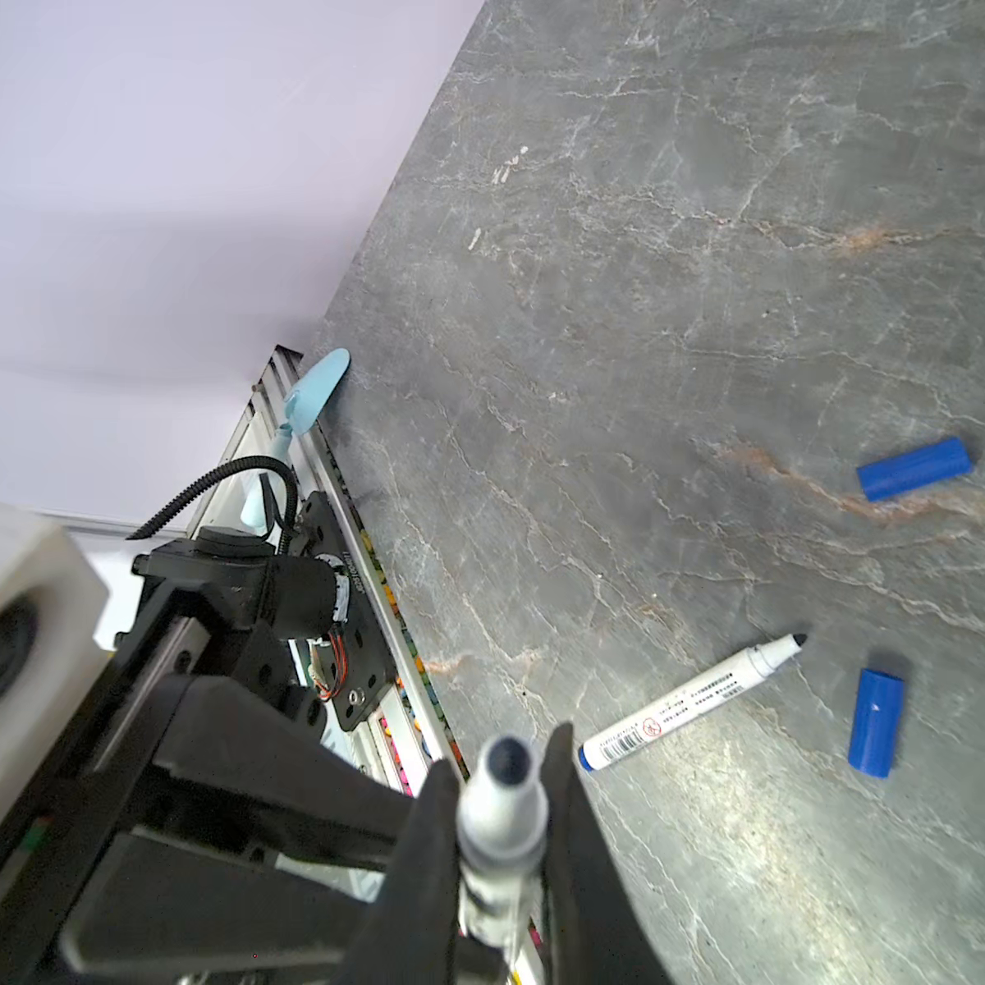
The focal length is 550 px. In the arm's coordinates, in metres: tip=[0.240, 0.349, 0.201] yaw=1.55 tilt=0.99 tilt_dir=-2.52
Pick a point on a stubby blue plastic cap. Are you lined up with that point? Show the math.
Stubby blue plastic cap: pixel (933, 463)
Where the gripper would land if lowered straight down: (798, 698)
Offset right in the picture ~ 0.060 m
Offset up in the picture ~ 0.080 m
Picture right, in the arm's axes = (cos(yaw), sin(yaw)) = (cos(1.55), sin(1.55)) = (0.021, 1.000)
Picture up, in the arm's axes = (-sin(yaw), cos(yaw)) = (-1.000, 0.021)
Move = offset right * picture right + offset up * picture up = 0.060 * (0.021, 1.000) + 0.080 * (-1.000, 0.021) = (-0.079, 0.062) m
Goal = tip + move = (0.240, 0.349) + (-0.079, 0.062) = (0.161, 0.411) m
Length of the move = sqrt((-0.079)**2 + 0.062**2) = 0.100 m
Lined up (within 0.02 m)? 0.100 >= 0.02, so no
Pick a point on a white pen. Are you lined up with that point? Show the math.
White pen: pixel (747, 668)
Where the gripper would land if lowered straight down: (798, 698)
Offset right in the picture ~ -0.015 m
Offset up in the picture ~ 0.011 m
Picture right, in the arm's axes = (cos(yaw), sin(yaw)) = (cos(1.55), sin(1.55)) = (0.021, 1.000)
Picture up, in the arm's axes = (-sin(yaw), cos(yaw)) = (-1.000, 0.021)
Move = offset right * picture right + offset up * picture up = -0.015 * (0.021, 1.000) + 0.011 * (-1.000, 0.021) = (-0.011, -0.015) m
Goal = tip + move = (0.240, 0.349) + (-0.011, -0.015) = (0.229, 0.334) m
Length of the move = sqrt((-0.011)**2 + (-0.015)**2) = 0.019 m
Lined up (within 0.02 m)? 0.019 < 0.02, so yes
